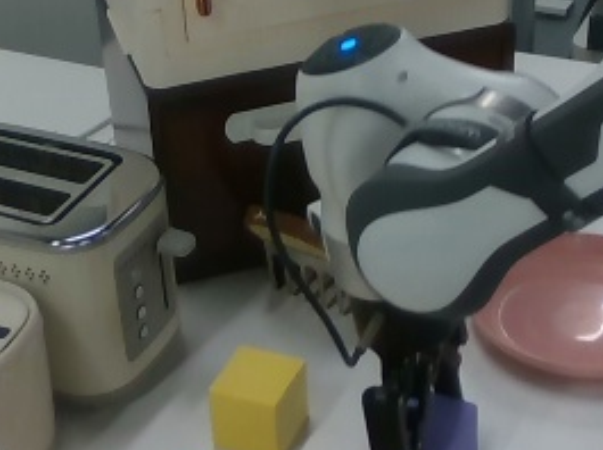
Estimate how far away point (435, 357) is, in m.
1.025
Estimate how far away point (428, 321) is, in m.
0.960
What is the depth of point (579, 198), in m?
0.726
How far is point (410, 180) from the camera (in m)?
0.781
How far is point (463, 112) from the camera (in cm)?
83.7
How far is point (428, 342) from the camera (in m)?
0.967
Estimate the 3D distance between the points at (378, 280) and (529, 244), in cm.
9.4
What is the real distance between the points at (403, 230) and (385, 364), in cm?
22.7
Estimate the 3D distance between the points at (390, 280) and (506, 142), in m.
0.110
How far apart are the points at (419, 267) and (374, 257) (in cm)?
2.9
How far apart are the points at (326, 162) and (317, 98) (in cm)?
4.5
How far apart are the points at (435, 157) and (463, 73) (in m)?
0.087
